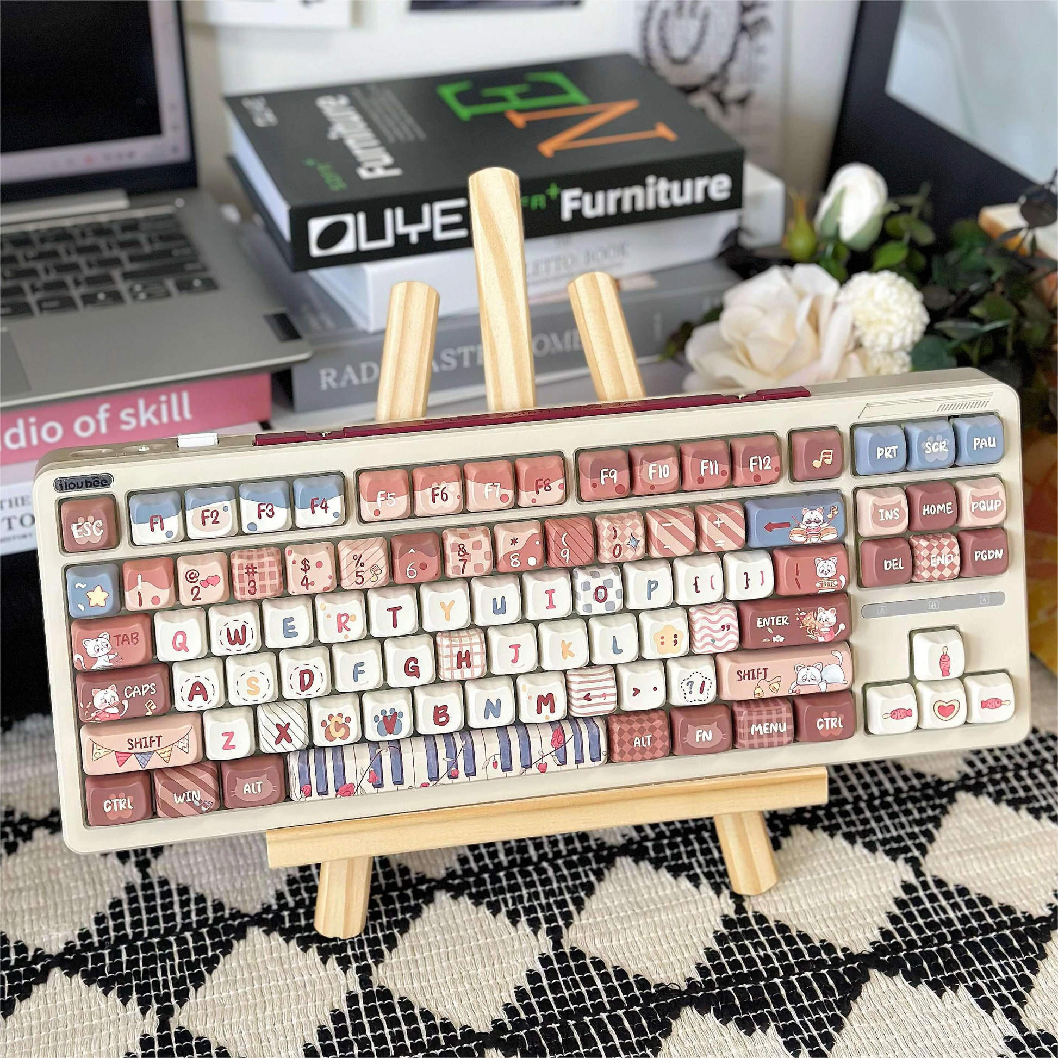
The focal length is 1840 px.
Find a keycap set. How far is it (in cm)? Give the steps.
Location: (527, 614)
Edges: (68, 651), (1016, 562)
Apparent span = sqrt((1016 - 68)^2 + (651 - 562)^2) = 952 px
Actual span ≈ 36.6 cm
Depth = focal length * actual span / apparent span = 1840 * 36.6 / 952 = 70.7 cm
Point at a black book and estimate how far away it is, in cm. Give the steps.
Location: (459, 131)
Edges: (239, 169), (734, 144)
Apparent span = sqrt((734 - 239)^2 + (169 - 144)^2) = 496 px
Actual span ≈ 23.6 cm
Depth = focal length * actual span / apparent span = 1840 * 23.6 / 496 = 87.5 cm
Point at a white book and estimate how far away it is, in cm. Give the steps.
Location: (567, 255)
Edges: (334, 297), (783, 213)
Apparent span = sqrt((783 - 334)^2 + (297 - 213)^2) = 457 px
Actual span ≈ 22.3 cm
Depth = focal length * actual span / apparent span = 1840 * 22.3 / 457 = 89.8 cm
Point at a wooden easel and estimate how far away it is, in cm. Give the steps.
Location: (522, 391)
Edges: (495, 169), (537, 836)
Apparent span = sqrt((537 - 495)^2 + (836 - 169)^2) = 668 px
Actual span ≈ 26.6 cm
Depth = focal length * actual span / apparent span = 1840 * 26.6 / 668 = 73.3 cm
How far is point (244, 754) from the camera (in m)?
0.699
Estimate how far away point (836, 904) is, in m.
0.761
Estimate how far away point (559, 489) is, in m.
0.697
